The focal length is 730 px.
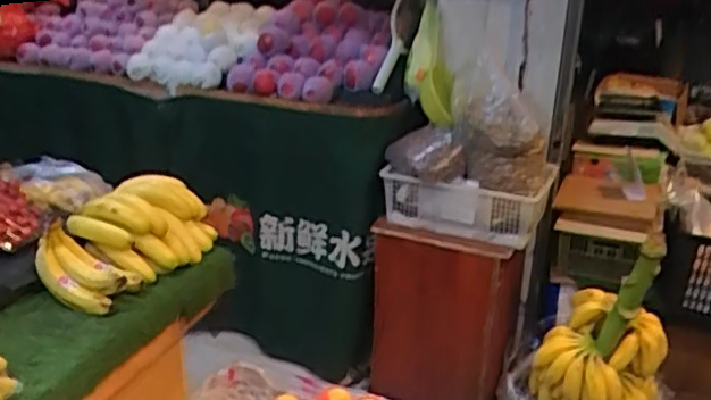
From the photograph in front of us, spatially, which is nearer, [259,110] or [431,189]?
[431,189]

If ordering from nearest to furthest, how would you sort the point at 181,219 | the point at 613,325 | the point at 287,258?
the point at 181,219 < the point at 613,325 < the point at 287,258

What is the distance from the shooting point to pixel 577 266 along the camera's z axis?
7.456 ft

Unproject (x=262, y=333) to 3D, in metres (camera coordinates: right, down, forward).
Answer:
(-0.354, 0.511, 2.785)

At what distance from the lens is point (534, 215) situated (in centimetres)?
200.1

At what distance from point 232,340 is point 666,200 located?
5.550ft

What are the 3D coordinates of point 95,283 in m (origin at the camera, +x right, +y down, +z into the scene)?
(-0.454, 0.146, 1.272)

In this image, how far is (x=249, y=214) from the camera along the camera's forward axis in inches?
105.26

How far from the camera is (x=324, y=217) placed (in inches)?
99.28

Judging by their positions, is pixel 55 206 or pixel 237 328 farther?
pixel 237 328

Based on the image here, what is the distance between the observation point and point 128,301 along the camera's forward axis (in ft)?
4.336

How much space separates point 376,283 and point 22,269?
136.8cm

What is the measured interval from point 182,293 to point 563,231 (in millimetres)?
1273

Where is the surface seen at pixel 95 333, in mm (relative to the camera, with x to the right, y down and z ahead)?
(-442, 227, 1240)

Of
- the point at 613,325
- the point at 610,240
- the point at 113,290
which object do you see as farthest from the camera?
the point at 610,240

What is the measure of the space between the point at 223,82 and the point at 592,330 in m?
1.664

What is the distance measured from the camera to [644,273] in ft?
6.213

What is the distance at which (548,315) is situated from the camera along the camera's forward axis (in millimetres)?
2388

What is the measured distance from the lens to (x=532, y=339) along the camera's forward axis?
7.631 feet

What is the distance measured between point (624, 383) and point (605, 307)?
0.707 ft

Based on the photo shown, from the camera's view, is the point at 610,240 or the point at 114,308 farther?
the point at 610,240

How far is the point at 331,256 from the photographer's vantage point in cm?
251.1

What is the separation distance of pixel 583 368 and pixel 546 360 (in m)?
0.159
